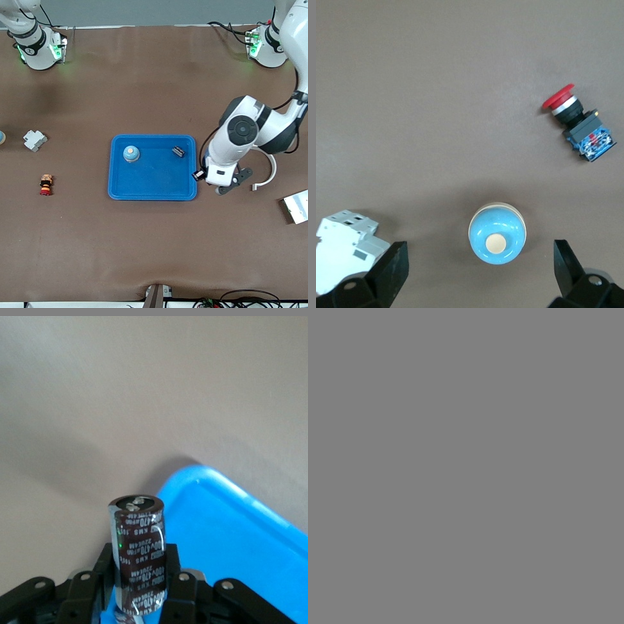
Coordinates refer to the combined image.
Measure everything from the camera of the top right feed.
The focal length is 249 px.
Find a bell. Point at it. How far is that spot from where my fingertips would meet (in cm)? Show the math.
Where the fingertips would meet: at (480, 245), depth ~ 16.4 cm
Bell: at (497, 232), depth ~ 24.6 cm
Ahead = object depth - fingertip depth = 24.6 - 16.4 = 8.2 cm
Right of the fingertips ~ 1.2 cm
Down from the fingertips ~ 1.7 cm
Total distance = sqrt(ahead**2 + right**2 + down**2) = sqrt(8.2**2 + 1.2**2 + 1.7**2) = 8.5 cm
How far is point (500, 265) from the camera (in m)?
0.28
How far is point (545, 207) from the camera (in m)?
0.28
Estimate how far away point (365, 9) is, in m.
0.28
